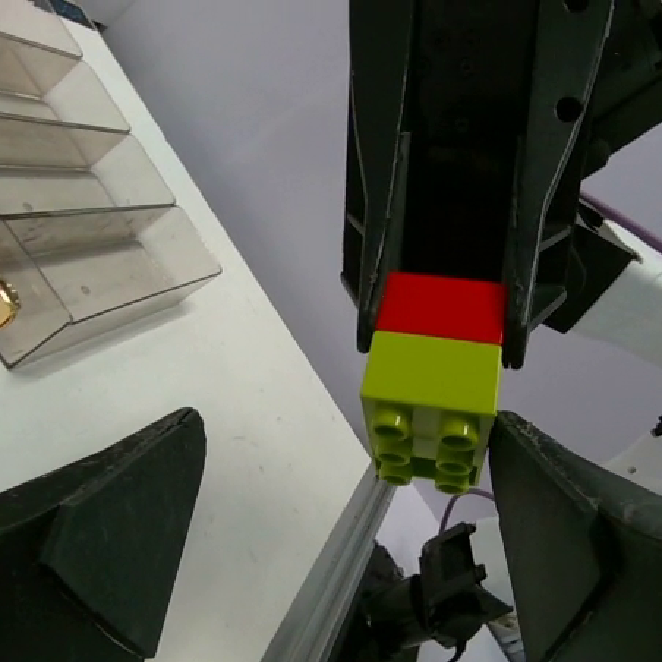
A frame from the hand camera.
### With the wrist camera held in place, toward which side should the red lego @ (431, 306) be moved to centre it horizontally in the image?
left

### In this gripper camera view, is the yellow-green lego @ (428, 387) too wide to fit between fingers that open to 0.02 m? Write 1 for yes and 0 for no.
1

